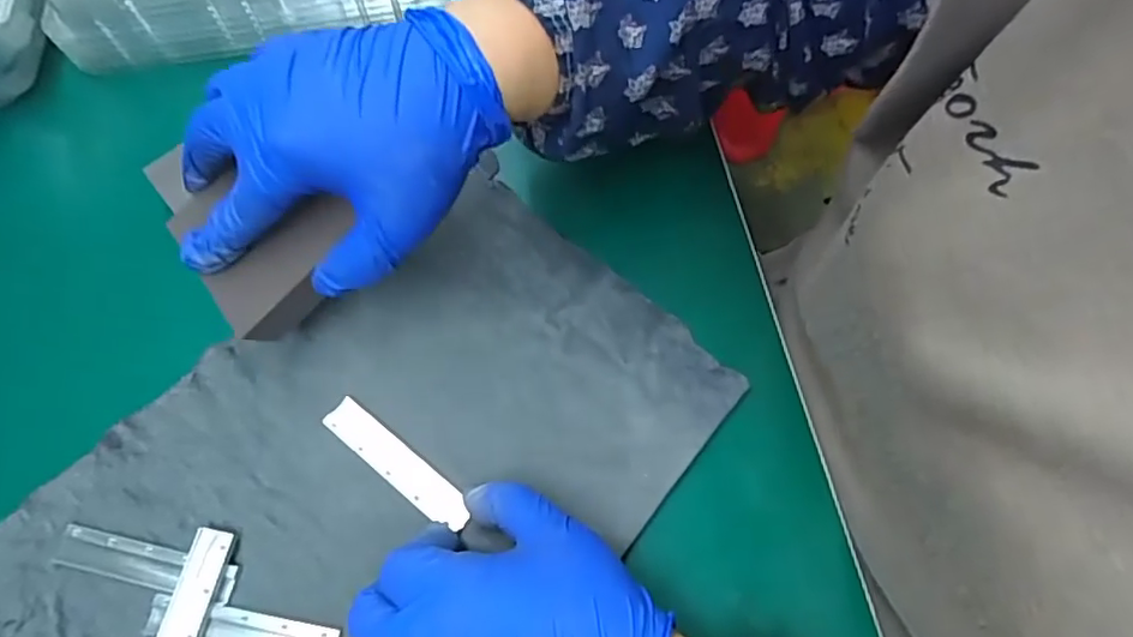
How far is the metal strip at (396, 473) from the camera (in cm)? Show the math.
Opposite edges: (334, 409), (466, 525)
Real size ~ 8.0 cm
Apparent size = sqrt((466 - 334)**2 + (525 - 409)**2) = 176 px
Focal length ~ 670 px
Distance = focal length * real size / apparent size = 670 * 8.0 / 176 = 30.5 cm
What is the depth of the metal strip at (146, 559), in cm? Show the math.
Opposite edges: (60, 543), (233, 591)
Real size ~ 7.8 cm
Apparent size = sqrt((233 - 60)**2 + (591 - 543)**2) = 180 px
Distance = focal length * real size / apparent size = 670 * 7.8 / 180 = 29.0 cm
